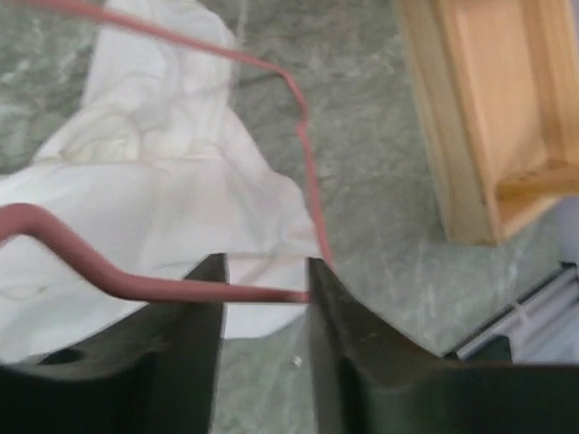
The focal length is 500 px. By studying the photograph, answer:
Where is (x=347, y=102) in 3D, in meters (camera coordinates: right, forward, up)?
(0.048, 0.414, 0.095)

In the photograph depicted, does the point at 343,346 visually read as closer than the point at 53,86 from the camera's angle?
Yes

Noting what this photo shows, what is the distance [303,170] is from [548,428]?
0.360m

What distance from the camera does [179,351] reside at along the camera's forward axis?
8.4cm

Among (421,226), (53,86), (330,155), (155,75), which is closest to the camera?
(53,86)

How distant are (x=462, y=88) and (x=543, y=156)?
24.1 cm

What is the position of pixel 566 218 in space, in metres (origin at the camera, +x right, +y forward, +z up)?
(0.363, 0.653, -0.002)

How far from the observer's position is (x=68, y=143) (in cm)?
26.9

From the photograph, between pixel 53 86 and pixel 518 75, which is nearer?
pixel 53 86

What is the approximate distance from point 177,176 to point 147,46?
0.083m

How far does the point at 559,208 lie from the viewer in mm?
642

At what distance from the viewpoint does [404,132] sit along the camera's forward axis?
0.457m

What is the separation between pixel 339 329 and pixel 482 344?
0.499 metres

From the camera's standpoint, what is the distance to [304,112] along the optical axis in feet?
1.269

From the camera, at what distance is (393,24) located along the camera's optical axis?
1.463ft

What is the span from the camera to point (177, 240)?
0.960ft

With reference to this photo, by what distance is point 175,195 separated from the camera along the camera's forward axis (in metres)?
0.294

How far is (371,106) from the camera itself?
0.431m

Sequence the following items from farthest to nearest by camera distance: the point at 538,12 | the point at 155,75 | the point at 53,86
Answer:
the point at 538,12, the point at 155,75, the point at 53,86

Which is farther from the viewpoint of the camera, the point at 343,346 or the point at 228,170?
the point at 228,170

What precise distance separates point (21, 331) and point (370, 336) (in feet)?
0.751

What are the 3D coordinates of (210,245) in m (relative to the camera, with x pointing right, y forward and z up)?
(-0.048, 0.301, -0.017)

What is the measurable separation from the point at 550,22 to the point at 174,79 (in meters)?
0.458
